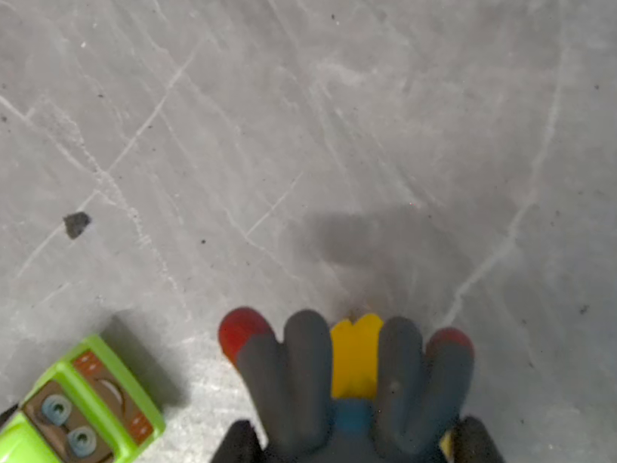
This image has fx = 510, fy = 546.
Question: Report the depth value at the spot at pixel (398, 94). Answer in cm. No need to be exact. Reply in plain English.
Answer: It's 13 centimetres away.

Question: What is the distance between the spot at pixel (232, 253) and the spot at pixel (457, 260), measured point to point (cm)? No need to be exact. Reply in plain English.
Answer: Estimated: 6 centimetres.

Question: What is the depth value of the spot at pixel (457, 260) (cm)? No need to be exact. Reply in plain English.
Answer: Depth: 13 centimetres.

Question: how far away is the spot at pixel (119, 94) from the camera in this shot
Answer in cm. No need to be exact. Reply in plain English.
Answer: Roughly 14 centimetres.

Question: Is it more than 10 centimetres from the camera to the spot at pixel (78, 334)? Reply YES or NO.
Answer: YES

